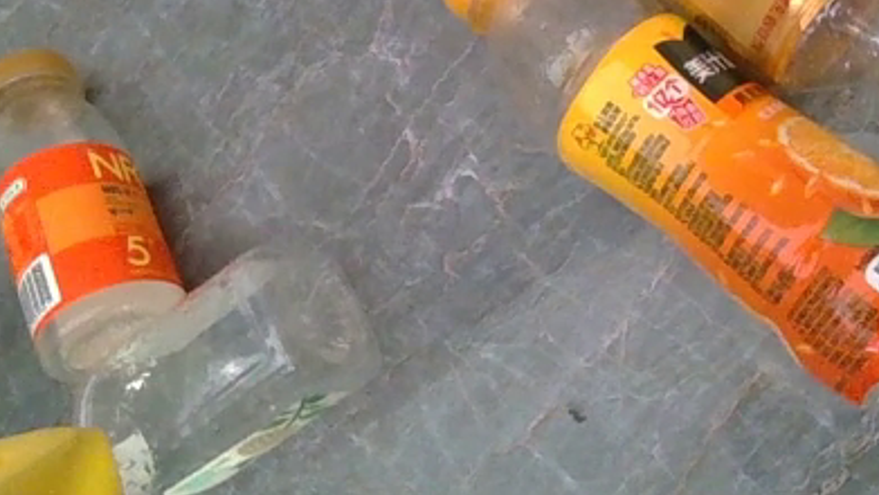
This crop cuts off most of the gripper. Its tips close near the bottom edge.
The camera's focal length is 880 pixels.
> Tell me the sideways offset of the orange-juice bottle at (846, 255) relative to the end effector. (in cm)
From here, 7.8cm right.
> How far does the hand have to reach forward to get level with the orange-juice bottle at (846, 255)? (in cm)
Around 13.0cm forward.
